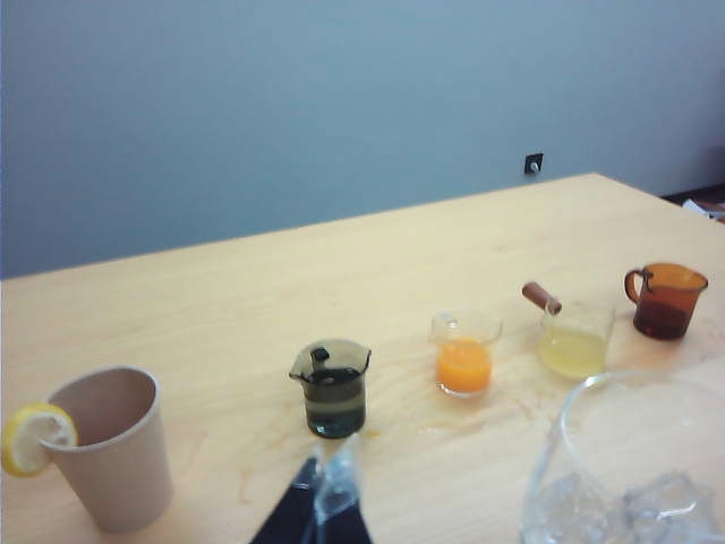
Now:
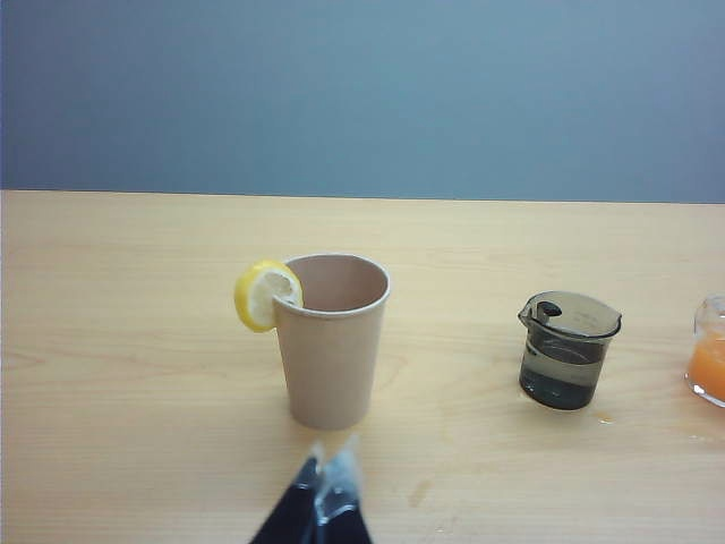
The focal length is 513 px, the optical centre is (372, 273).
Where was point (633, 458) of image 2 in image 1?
[395, 465]
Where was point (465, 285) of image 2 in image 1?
[258, 333]
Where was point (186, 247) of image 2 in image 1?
out of view
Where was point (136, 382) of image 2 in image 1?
out of view
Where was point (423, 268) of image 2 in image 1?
[218, 324]
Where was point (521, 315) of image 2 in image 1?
[292, 374]
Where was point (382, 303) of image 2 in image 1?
[152, 414]
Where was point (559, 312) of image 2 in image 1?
[327, 355]
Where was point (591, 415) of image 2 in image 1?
[364, 435]
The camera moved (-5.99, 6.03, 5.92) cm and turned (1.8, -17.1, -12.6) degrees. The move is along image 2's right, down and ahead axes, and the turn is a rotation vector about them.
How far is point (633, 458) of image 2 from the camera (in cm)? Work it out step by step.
Same point in image 1: (395, 465)
Lens distortion: small
Corrected for the turn = (395, 465) rotated by (-1.8, 17.1, 12.6) degrees = (507, 511)
Disparity in x = 507 − 633 = -126 px
Pixels from centre = 507 − 372 = 135 px
Depth = (focal length × move right − pixels from centre × move ahead) ÷ disparity = (513 × (-5.99) − 135 × 5.92) ÷ (-126) = (-3072.87 − 799.2) ÷ (-126) = -3872.07 ÷ (-126) = 30.7 cm
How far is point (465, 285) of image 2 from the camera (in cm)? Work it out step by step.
Same point in image 1: (258, 333)
Lens distortion: small
Corrected for the turn = (258, 333) rotated by (-1.8, 17.1, 12.6) degrees = (400, 339)
Disparity in x = 400 − 465 = -65 px
Pixels from centre = 400 − 372 = 28 px
Depth = (focal length × move right − pixels from centre × move ahead) ÷ disparity = (513 × (-5.99) − 28 × 5.92) ÷ (-65) = (-3072.87 − 165.76) ÷ (-65) = -3238.63 ÷ (-65) = 49.8 cm
